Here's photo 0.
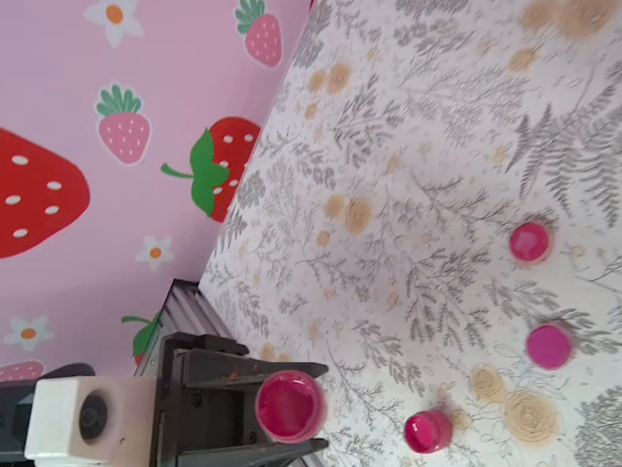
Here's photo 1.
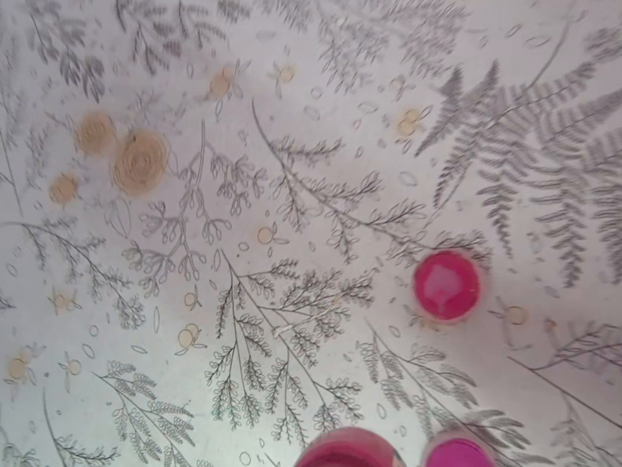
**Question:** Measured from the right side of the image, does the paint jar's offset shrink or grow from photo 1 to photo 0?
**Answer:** Grow.

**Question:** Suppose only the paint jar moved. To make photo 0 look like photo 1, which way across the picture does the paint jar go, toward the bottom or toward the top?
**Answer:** Toward the top.

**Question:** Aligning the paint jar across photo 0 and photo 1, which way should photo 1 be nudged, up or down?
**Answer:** Down.

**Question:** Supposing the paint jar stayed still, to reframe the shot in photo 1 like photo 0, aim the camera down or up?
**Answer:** Up.

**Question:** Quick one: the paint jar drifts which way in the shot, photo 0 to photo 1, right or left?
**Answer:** Right.

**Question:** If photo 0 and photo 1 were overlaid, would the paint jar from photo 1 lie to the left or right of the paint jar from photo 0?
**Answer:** Right.

